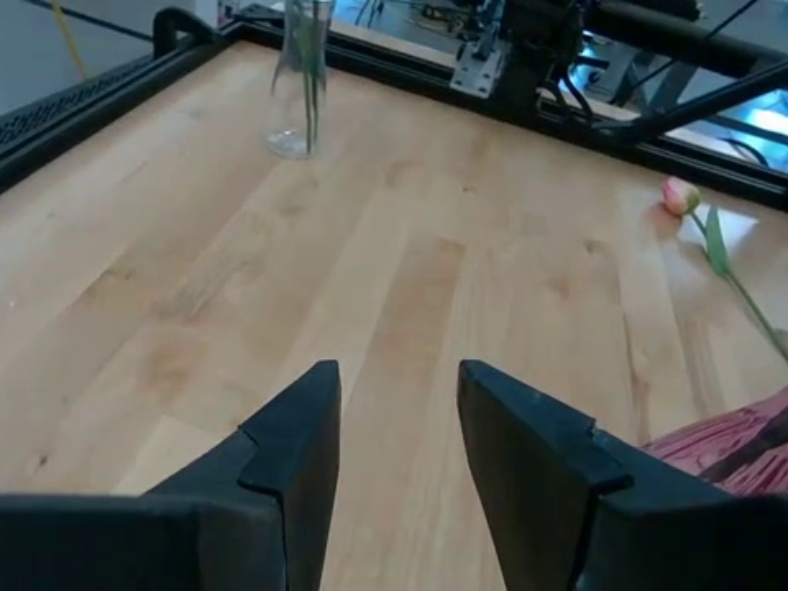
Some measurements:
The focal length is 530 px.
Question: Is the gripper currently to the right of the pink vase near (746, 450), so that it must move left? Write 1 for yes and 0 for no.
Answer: 0

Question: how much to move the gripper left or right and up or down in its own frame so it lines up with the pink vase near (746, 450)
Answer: 17.5 cm right; 9.5 cm down

